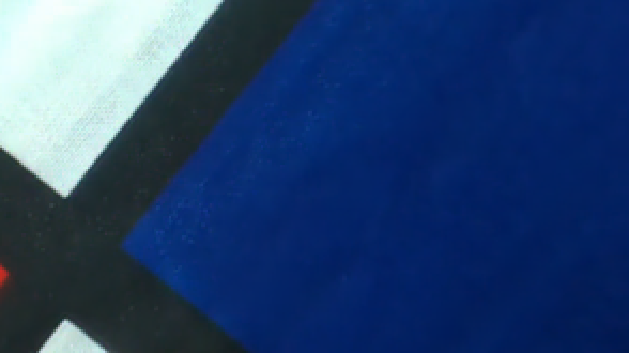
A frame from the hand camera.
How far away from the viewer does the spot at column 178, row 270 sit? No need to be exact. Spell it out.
eleven inches
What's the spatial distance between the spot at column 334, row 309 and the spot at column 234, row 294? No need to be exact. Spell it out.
one inch
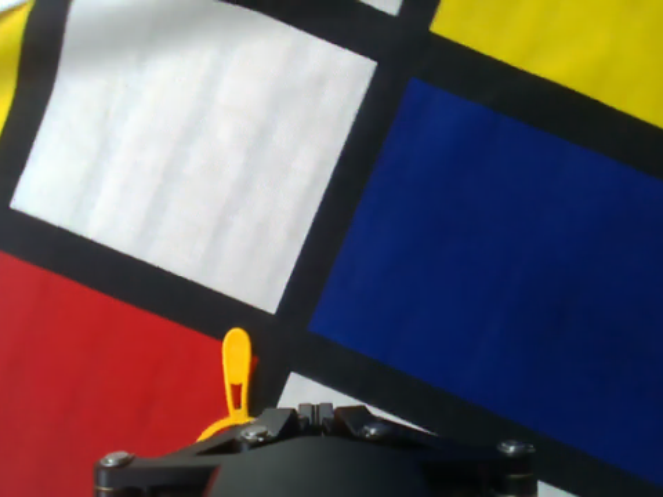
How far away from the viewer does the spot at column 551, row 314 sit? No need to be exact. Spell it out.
fourteen inches
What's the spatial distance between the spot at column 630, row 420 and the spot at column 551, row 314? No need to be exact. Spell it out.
three inches
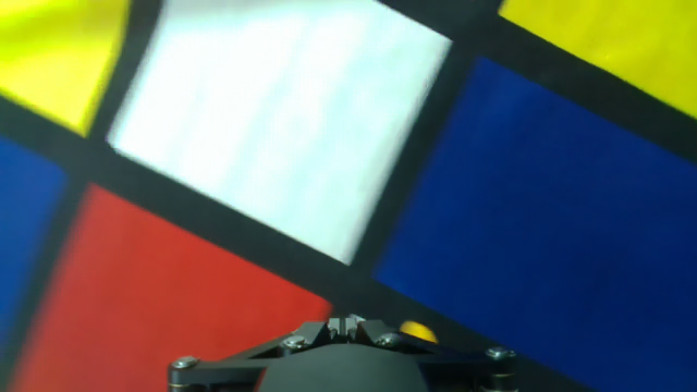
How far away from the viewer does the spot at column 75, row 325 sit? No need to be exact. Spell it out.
thirteen inches
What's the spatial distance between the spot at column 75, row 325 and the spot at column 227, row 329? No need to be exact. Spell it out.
four inches
